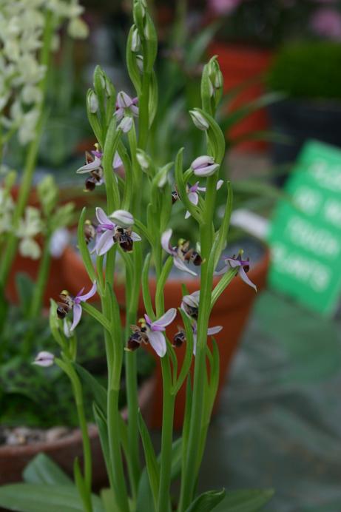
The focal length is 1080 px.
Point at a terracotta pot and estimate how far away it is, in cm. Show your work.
Position in the image: (220, 316)
Endpoints: (69, 291), (241, 332)
Size in pixels = √((241 - 69)² + (332 - 291)²) = 177 px
Physical size ≈ 14.8 cm
Distance from the camera = focal length × physical size / size in pixels = 1080 × 14.8 / 177 = 90.3 cm
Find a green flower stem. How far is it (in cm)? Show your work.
Position in the image: (110, 336)
Endpoints: (113, 117), (122, 510)
Size in pixels = √((122 - 113)² + (510 - 117)²) = 393 px
Physical size ≈ 21.2 cm
Distance from the camera = focal length × physical size / size in pixels = 1080 × 21.2 / 393 = 58.3 cm
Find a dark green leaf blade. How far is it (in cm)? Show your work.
Position in the image: (45, 472)
Endpoints: (26, 467), (72, 481)
Size in pixels = √((72 - 26)² + (481 - 467)²) = 48 px
Physical size ≈ 3.1 cm
Distance from the camera = focal length × physical size / size in pixels = 1080 × 3.1 / 48 = 69.8 cm
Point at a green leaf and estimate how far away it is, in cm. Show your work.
Position in the image: (149, 459)
Endpoints: (140, 411), (155, 507)
Size in pixels = √((155 - 140)² + (507 - 411)²) = 97 px
Physical size ≈ 5.3 cm
Distance from the camera = focal length × physical size / size in pixels = 1080 × 5.3 / 97 = 59.0 cm
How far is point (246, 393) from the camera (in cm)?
102.6
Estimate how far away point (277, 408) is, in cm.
100.1
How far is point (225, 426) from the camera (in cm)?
96.2
